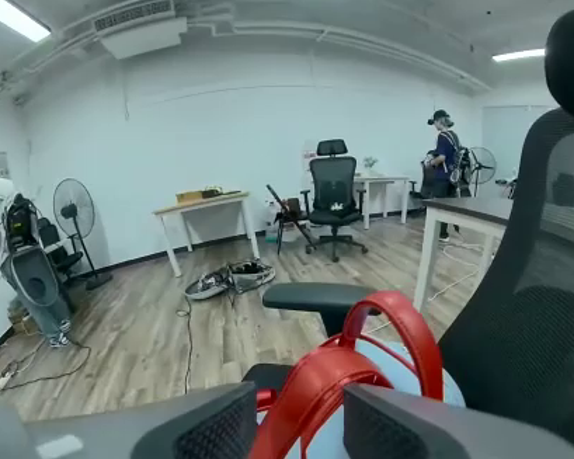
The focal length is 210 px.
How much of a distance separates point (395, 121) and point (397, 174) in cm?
95.9

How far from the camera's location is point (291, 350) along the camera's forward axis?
3.462 feet

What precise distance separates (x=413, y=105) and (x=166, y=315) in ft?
16.10

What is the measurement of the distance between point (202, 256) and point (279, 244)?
1.11 metres

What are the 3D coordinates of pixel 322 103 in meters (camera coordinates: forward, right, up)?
(3.141, 0.509, 1.960)

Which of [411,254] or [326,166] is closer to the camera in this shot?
[411,254]

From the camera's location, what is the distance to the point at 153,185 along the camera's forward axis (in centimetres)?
284.5

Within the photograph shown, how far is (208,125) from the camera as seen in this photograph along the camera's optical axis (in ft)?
9.41

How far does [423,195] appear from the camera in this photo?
360.3 cm

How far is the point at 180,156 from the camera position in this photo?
286.5 cm

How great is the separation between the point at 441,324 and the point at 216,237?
3075 millimetres

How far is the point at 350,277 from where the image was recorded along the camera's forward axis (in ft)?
5.85

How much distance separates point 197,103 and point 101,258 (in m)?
2.72

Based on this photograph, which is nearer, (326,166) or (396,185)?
(326,166)

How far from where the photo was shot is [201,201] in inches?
84.49

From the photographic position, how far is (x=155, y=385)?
86.2cm

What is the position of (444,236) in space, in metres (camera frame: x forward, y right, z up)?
(2.485, 2.121, -0.005)

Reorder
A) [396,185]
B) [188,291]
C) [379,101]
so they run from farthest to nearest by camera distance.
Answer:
[396,185] > [379,101] > [188,291]

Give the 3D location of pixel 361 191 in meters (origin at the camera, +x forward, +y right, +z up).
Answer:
(2.107, 0.743, 0.401)

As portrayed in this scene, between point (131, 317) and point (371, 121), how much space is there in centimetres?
420.1

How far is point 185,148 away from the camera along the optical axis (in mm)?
2862

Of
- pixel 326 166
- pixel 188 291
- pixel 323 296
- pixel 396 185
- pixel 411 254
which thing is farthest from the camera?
pixel 396 185

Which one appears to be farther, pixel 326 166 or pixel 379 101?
pixel 379 101
